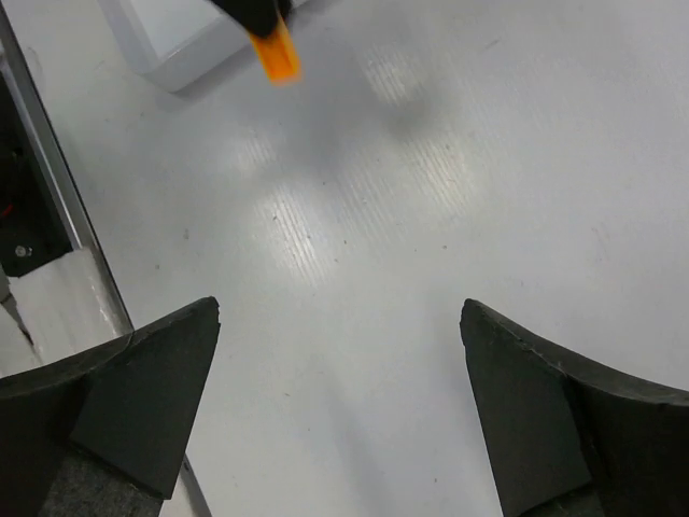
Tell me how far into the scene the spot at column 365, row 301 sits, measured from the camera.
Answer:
34.2 cm
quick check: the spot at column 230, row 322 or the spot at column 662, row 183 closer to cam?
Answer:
the spot at column 662, row 183
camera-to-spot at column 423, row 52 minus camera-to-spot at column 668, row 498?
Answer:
27.9 cm
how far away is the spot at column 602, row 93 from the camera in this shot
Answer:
31.0 cm
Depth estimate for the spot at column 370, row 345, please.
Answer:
34.1 cm
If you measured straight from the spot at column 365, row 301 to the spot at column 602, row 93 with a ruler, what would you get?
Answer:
23.7 cm
